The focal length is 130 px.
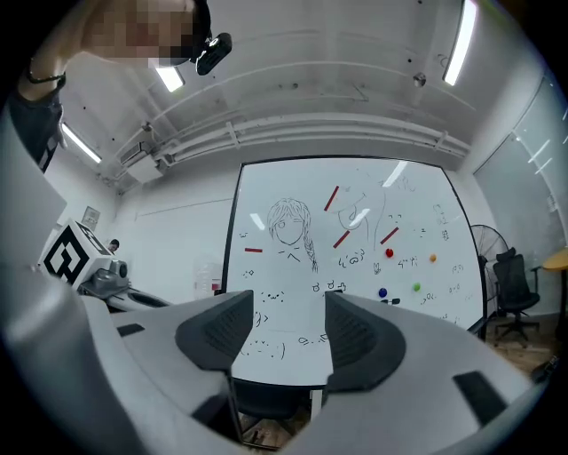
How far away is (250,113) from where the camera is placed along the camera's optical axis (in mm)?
1523

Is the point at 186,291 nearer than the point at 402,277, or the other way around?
the point at 402,277

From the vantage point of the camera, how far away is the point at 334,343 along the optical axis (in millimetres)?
84

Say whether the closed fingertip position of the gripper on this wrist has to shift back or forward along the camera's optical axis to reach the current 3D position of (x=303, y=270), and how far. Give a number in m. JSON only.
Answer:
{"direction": "forward", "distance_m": 0.299}

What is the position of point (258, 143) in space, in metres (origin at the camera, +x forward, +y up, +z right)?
(1.580, 1.092, -0.363)

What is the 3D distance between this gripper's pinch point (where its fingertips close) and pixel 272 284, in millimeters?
323

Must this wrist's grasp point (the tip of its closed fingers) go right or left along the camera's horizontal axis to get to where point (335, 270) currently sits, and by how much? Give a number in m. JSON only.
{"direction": "right", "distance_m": 0.162}

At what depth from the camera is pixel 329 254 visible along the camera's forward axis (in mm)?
415

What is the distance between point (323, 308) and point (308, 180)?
1.549 feet

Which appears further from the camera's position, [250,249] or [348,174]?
[348,174]

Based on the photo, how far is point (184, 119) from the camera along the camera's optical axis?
1.527 metres

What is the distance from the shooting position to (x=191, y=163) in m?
2.205

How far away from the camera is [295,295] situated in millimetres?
380

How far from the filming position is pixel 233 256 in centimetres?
44.8

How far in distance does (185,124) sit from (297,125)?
6.271 feet

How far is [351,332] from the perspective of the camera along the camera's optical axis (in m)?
0.068

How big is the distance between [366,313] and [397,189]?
63.7cm

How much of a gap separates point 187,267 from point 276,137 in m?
1.985

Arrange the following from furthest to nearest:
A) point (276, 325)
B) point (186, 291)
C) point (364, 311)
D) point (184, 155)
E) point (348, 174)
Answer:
point (184, 155) > point (186, 291) > point (348, 174) > point (276, 325) > point (364, 311)

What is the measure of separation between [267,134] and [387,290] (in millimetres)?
1837

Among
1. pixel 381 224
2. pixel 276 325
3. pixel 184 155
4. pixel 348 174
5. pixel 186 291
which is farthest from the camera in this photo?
pixel 184 155

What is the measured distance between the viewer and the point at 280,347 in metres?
0.320

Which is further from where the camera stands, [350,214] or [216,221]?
[216,221]

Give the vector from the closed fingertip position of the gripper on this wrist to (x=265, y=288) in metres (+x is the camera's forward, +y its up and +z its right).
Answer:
(0.290, -0.142, -0.057)

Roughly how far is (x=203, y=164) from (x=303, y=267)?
2.634 metres

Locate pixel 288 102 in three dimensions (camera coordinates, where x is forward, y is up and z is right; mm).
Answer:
(1392, 1632, 34)

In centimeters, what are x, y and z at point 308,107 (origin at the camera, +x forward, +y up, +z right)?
(143.7, 158.9, 29.6)
